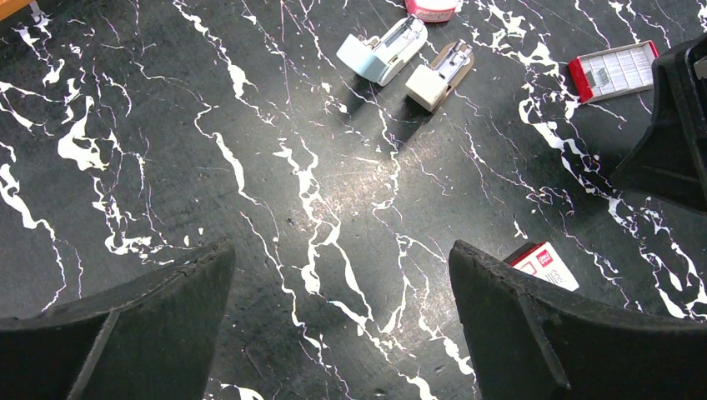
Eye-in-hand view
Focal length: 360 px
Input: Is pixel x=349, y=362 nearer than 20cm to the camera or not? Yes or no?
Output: no
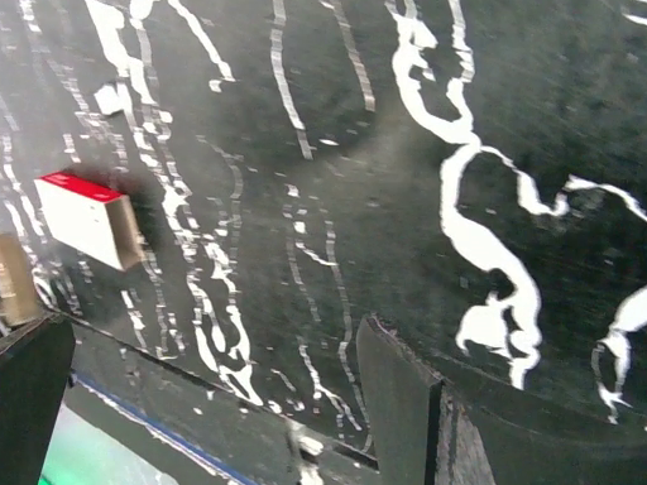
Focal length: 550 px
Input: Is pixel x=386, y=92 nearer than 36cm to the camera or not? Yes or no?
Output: yes
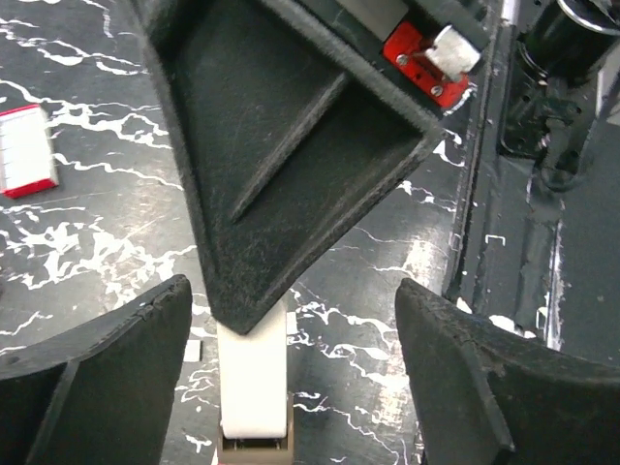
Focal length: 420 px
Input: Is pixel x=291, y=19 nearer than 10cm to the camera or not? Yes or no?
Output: yes
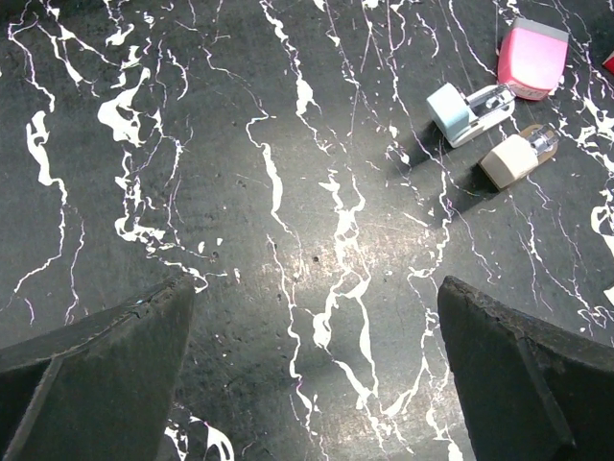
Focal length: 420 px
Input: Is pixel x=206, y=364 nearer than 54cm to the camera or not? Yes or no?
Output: yes
